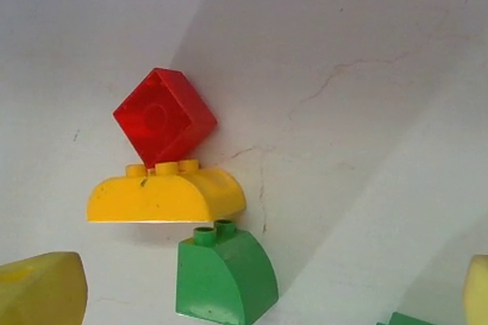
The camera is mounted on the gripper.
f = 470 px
> Across, is the green curved lego seen at x=225, y=276 bigger than 3 cm?
yes
